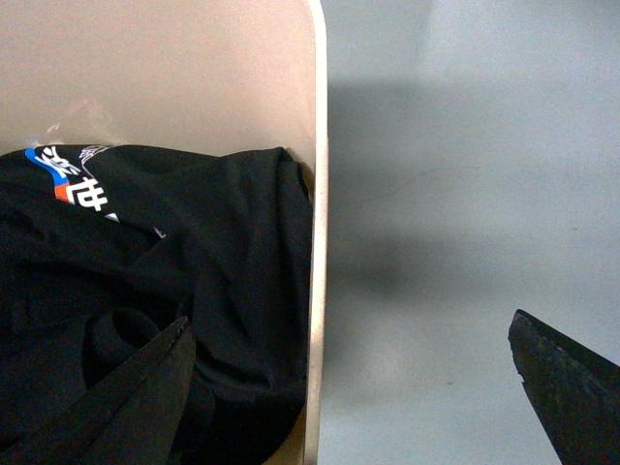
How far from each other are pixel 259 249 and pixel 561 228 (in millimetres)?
253

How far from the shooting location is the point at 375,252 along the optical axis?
322 mm

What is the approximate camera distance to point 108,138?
27.8cm

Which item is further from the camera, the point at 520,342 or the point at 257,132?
the point at 257,132

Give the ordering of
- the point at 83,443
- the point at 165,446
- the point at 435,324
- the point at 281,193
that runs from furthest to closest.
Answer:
the point at 435,324 > the point at 281,193 > the point at 165,446 > the point at 83,443

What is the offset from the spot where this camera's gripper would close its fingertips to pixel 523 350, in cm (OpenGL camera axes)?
(4.5, -0.5, 0.6)

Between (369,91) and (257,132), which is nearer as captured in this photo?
(257,132)

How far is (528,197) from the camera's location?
32.1 centimetres

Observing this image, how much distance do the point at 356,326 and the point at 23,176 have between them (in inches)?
11.36

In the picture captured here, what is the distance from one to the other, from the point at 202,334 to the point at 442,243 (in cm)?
20.1

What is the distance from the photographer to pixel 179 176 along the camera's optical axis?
25.3 cm

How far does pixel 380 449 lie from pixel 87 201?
301 millimetres

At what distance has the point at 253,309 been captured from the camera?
226 millimetres

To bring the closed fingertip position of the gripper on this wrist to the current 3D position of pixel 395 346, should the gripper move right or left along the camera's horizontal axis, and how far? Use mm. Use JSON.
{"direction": "right", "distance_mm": 61}

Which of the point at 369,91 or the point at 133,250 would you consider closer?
the point at 133,250

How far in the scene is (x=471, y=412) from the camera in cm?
30.1

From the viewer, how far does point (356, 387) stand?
1.012 ft

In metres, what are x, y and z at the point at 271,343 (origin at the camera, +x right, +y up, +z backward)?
(-0.022, -0.060, -0.219)

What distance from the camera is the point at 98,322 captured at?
250 mm

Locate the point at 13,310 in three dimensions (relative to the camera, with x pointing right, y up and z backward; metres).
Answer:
(-0.202, -0.050, -0.260)

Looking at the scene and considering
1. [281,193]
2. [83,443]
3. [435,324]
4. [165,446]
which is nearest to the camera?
[83,443]

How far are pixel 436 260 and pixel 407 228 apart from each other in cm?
3.5

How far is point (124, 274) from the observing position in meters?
0.272

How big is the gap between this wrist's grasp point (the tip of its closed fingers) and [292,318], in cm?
13.3

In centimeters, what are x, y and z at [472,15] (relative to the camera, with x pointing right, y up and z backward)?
(14.7, 20.1, -34.7)

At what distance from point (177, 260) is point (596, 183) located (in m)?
0.342

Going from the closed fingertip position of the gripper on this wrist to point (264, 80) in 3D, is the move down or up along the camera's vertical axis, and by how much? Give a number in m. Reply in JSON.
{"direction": "up", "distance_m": 0.104}
